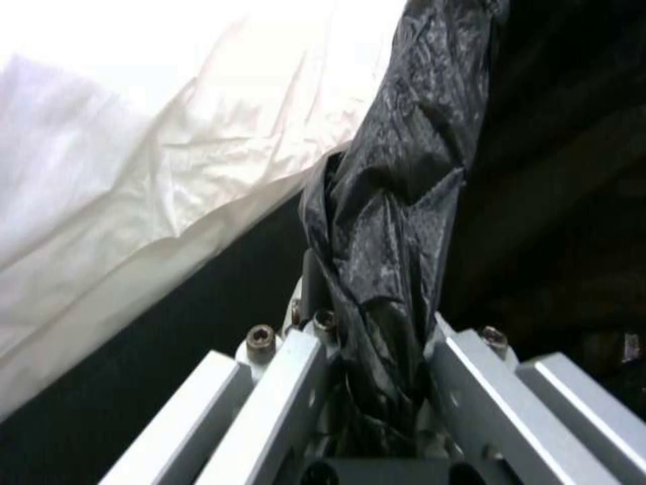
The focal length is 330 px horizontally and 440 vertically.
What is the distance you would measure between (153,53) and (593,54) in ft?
0.912

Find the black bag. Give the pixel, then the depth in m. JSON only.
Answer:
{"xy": [397, 202], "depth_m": 0.100}

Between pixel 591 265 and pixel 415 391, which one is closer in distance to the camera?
pixel 415 391

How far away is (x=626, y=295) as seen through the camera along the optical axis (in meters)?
0.181

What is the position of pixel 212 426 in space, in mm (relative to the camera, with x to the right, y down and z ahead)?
(-26, 32, 75)

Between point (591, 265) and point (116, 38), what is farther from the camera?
point (116, 38)

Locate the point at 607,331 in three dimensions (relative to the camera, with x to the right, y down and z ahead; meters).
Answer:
(0.163, 0.040, 0.187)

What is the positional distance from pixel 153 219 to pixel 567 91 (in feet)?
0.962

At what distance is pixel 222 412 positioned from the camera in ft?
0.258

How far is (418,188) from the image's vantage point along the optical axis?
10.0 centimetres

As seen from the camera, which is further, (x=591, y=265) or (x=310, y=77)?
(x=310, y=77)

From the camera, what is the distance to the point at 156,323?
339 mm

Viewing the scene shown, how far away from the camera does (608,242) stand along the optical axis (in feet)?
0.587

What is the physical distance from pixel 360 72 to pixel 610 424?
0.474 metres

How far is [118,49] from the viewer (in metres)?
0.235

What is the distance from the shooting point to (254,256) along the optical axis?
1.441ft

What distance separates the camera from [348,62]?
467 mm

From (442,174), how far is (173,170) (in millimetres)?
248
